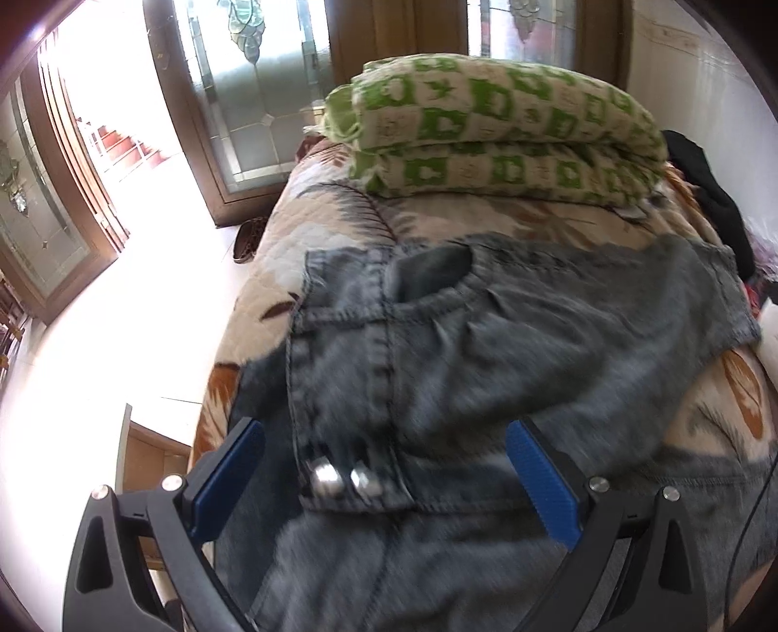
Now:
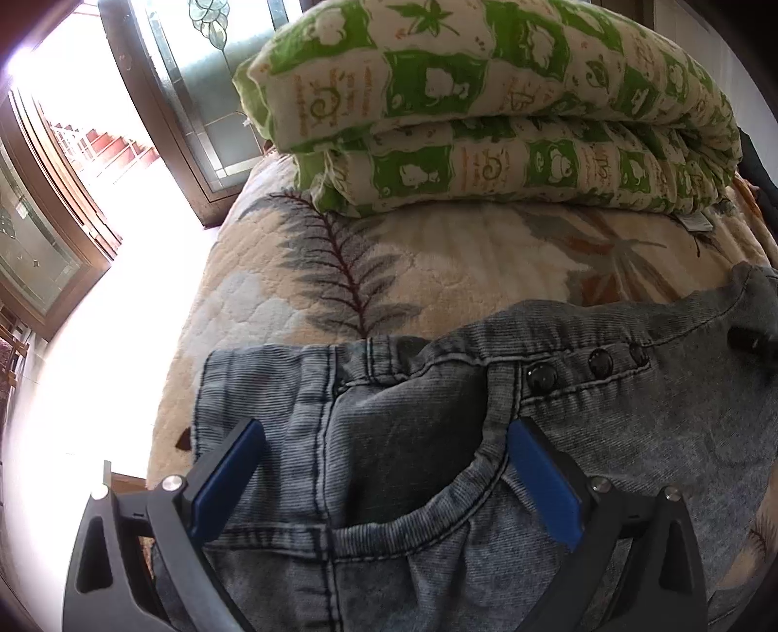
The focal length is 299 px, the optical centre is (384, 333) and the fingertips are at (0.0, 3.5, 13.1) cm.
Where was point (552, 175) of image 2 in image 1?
[508, 176]
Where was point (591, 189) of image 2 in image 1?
[535, 185]
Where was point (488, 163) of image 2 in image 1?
[468, 168]
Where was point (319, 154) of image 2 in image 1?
[372, 156]
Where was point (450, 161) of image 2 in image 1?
[447, 166]
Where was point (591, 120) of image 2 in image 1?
[537, 142]
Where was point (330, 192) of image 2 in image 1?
[376, 179]
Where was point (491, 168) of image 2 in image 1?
[470, 171]
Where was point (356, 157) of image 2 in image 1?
[395, 160]
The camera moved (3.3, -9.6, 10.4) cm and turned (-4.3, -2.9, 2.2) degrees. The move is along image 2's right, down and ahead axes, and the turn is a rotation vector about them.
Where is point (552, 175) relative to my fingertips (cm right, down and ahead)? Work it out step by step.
Match in image 1: (508, 176)
Lens distortion: too large to triangulate
Depth by eye ≈ 15.4 cm
Right of the camera ≈ 11.0 cm
Down from the camera ≈ -10.4 cm
From the fingertips = (right, down, depth) - fingertips = (11.0, -10.4, 15.4) - (0.0, 3.5, 13.1) = (11.0, -13.9, 2.3) cm
Would the fingertips close on that exact spot? no
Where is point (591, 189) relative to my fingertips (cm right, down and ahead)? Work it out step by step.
Match in image 1: (535, 185)
Lens distortion: too large to triangulate
Depth by eye ≈ 16.0 cm
Right of the camera ≈ 15.0 cm
Down from the camera ≈ -10.4 cm
From the fingertips = (right, down, depth) - fingertips = (15.0, -10.4, 16.0) - (0.0, 3.5, 13.1) = (15.0, -13.9, 2.9) cm
Would the fingertips close on that exact spot? no
